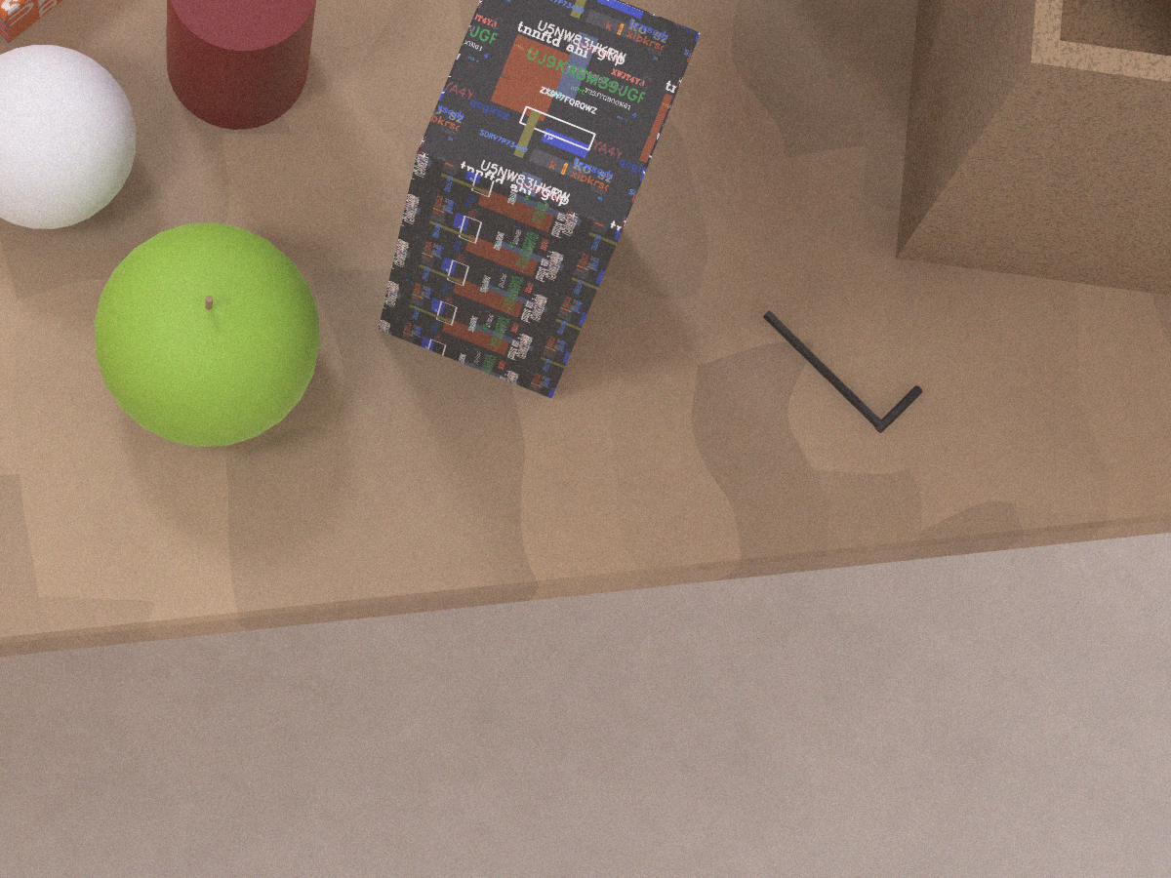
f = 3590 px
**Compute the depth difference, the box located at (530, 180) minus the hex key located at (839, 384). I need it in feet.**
About -0.7 feet.

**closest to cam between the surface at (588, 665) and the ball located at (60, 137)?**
The ball located at (60, 137).

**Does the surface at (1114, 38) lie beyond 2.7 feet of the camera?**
Yes.

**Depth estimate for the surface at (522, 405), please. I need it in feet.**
About 4.4 feet.

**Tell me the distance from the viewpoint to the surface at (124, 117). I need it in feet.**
About 4.2 feet.

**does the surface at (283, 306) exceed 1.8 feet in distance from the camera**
Yes.

